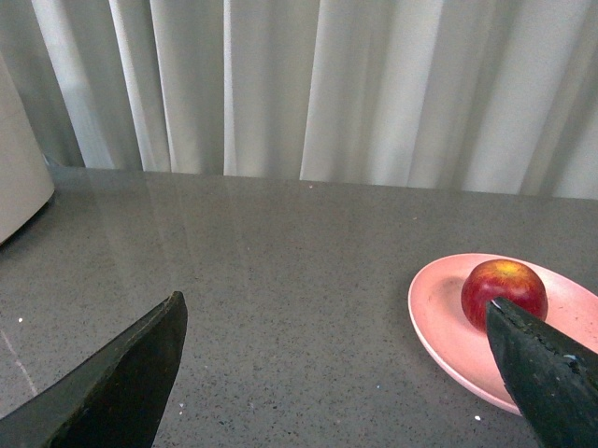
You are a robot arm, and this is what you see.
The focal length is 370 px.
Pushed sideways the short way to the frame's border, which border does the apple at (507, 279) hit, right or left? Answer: right
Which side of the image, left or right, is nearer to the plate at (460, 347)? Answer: right
